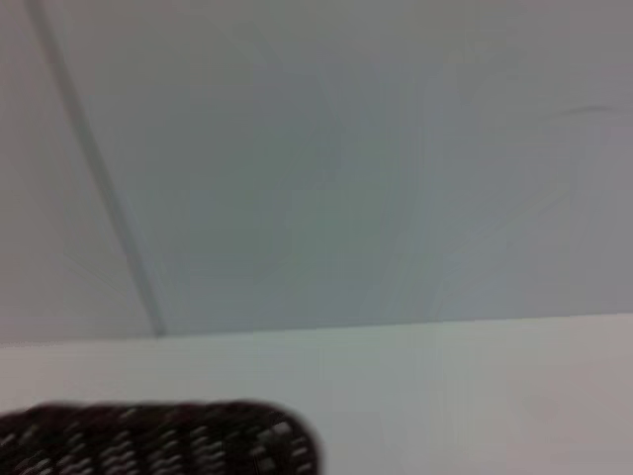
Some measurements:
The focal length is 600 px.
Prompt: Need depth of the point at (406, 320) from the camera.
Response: 53.7 cm

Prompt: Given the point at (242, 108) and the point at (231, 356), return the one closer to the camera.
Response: The point at (242, 108)

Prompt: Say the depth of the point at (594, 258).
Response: 47.9 cm

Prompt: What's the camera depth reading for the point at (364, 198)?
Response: 46.0 cm

